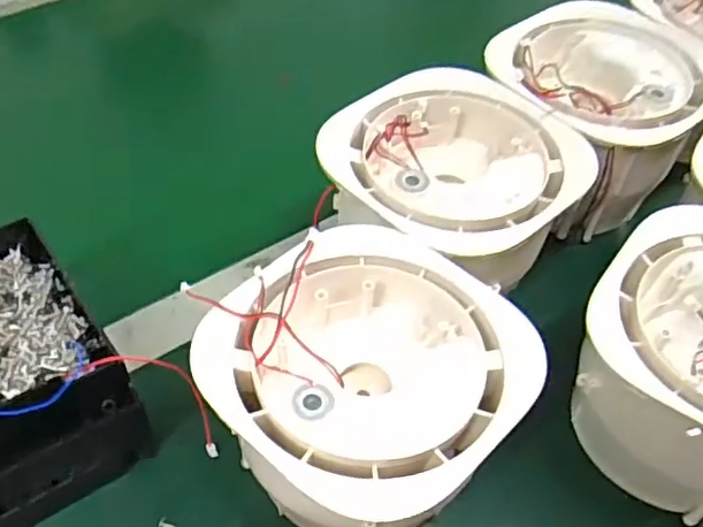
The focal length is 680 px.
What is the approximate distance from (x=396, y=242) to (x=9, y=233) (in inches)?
8.67

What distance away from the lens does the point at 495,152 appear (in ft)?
1.456

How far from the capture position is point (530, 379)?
30.2 centimetres

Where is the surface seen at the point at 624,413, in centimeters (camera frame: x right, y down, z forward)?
(13.1, 7.5, 32.6)

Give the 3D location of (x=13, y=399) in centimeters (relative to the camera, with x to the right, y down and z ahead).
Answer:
(-16.4, 6.7, 31.5)

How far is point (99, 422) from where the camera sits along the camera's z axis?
1.136 feet

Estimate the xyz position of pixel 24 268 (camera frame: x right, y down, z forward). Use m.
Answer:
(-0.187, 0.005, 0.382)

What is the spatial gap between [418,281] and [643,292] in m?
0.126

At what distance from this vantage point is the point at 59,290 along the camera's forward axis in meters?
0.365

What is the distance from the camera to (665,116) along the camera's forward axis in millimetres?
457

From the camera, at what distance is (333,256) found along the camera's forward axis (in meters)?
0.348

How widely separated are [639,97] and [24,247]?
15.48 inches

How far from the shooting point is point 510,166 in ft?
1.374

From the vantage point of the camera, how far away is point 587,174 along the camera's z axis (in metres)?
0.405

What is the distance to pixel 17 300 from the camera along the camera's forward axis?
356mm
